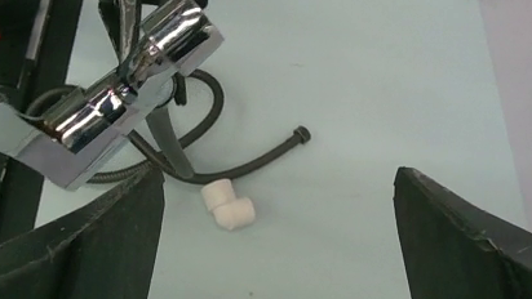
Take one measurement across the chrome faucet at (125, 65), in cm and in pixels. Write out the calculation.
Real size ≈ 7.7 cm
Edge pixels: (10, 156), (199, 8)
Apparent size = √((199 − 10)² + (156 − 8)²) = 240 px
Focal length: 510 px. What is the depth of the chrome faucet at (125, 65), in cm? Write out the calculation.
Distance = focal length × real size / apparent size = 510 × 7.7 / 240 = 16.4 cm
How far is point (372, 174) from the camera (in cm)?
72.4
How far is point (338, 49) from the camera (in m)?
0.803
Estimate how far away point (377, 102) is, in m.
0.784
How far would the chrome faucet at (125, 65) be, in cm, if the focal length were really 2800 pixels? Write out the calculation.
Distance = focal length × real size / apparent size = 2800 × 7.7 / 240 = 89.8 cm
